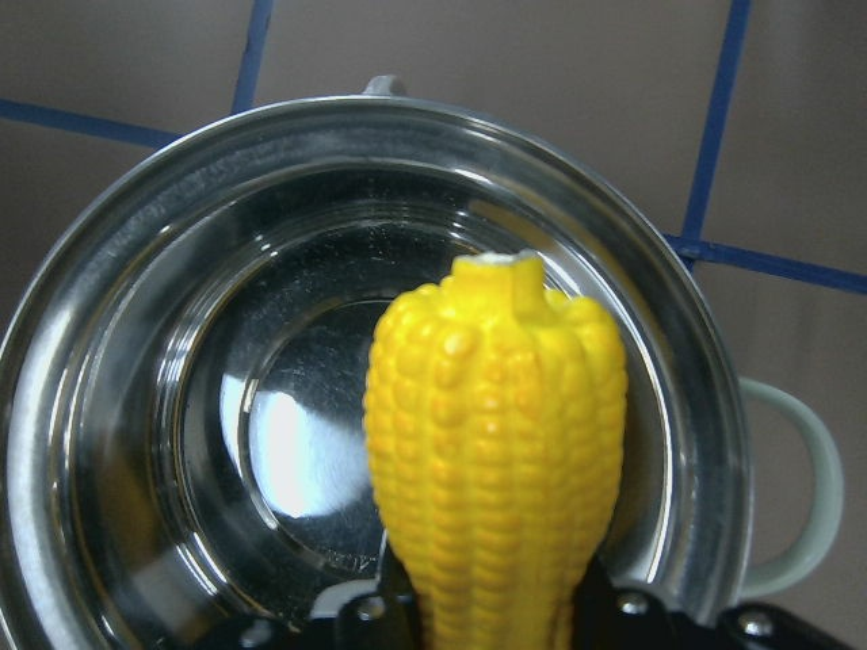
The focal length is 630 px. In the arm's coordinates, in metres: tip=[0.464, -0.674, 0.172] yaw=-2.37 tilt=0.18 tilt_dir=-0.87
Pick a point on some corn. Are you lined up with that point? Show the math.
Corn: pixel (495, 398)
Going straight down, the gripper lands at: (483, 553)
Error right in the picture ≈ 0.000 m
Error up in the picture ≈ 0.040 m
Picture right, in the arm's axes = (cos(yaw), sin(yaw)) = (cos(-2.37), sin(-2.37)) = (-0.717, -0.697)
Picture up, in the arm's axes = (-sin(yaw), cos(yaw)) = (0.697, -0.717)
Move = error right * picture right + error up * picture up = 0.000 * (-0.717, -0.697) + 0.040 * (0.697, -0.717) = (0.028, -0.029) m
Goal = tip + move = (0.464, -0.674) + (0.028, -0.029) = (0.492, -0.703) m
Distance to move = sqrt(0.028^2 + (-0.029)^2) = 0.040 m
Lined up (within 0.02 m)? 0.040 >= 0.02, so no
